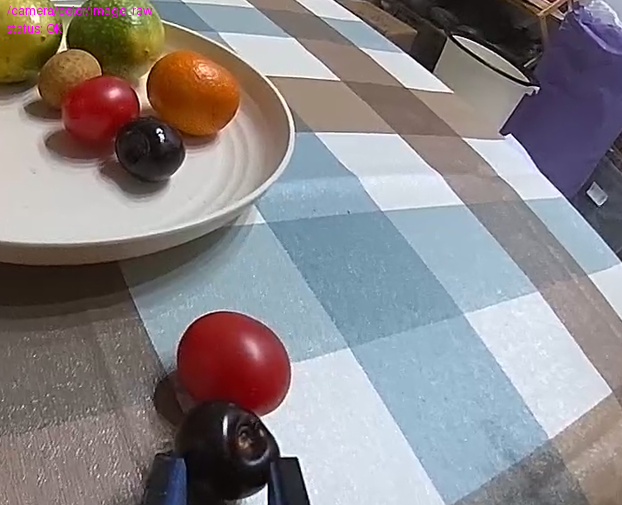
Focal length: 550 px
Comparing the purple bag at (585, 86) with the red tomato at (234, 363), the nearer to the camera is the red tomato.
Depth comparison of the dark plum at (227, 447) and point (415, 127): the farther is point (415, 127).
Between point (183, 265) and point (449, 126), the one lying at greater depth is point (449, 126).
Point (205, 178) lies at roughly 25.6 cm from the camera.
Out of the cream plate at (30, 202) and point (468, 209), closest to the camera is the cream plate at (30, 202).
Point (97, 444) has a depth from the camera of 14.9 cm.
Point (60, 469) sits 13.8 cm from the camera.
